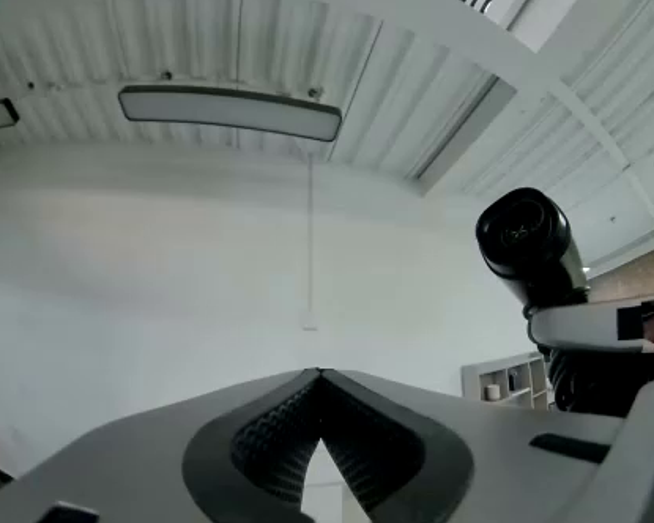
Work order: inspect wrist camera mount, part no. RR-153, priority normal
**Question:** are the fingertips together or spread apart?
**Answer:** Together at the tips

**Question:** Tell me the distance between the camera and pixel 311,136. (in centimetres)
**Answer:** 115.5

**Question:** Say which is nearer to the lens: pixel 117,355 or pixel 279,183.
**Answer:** pixel 117,355

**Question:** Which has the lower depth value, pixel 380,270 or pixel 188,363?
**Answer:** pixel 188,363

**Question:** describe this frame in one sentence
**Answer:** An upward view past a gripper with dark ridged fingers shows a white wall, a corrugated white ceiling with a long light fixture, and a black and grey arm-like device on the right near a pale cubby shelf.

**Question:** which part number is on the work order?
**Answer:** RR-153

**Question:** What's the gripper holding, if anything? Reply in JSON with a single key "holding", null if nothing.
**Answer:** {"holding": null}

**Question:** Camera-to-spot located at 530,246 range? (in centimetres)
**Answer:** 12.0

